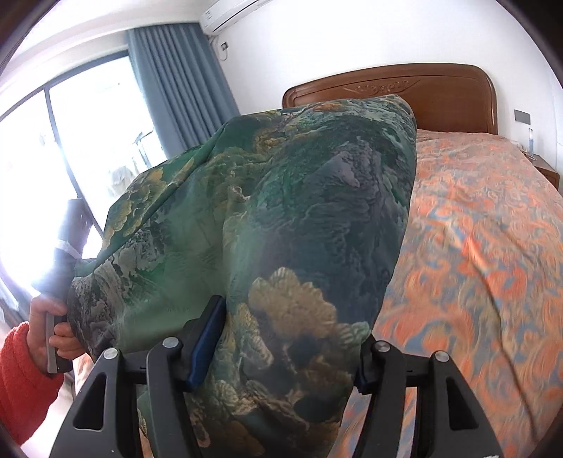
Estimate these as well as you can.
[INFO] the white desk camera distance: Not in frame
